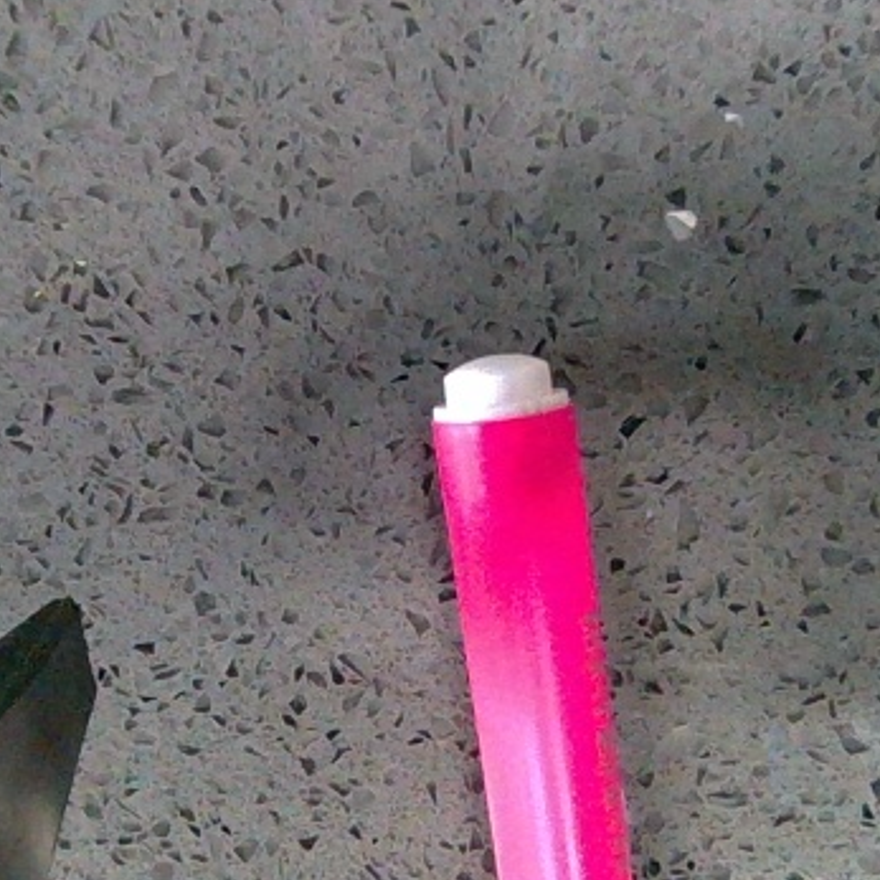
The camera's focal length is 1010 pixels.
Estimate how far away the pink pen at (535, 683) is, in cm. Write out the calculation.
Real span ≈ 1.5 cm
Edges: (471, 693), (604, 674)
Span in pixels = √((604 - 471)² + (693 - 674)²) = 134 px
Distance = focal length · real span / span in pixels = 1010 · 1.5 / 134 = 11.3 cm
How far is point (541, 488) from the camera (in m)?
0.106
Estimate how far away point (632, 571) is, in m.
0.117
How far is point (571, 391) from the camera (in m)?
0.116
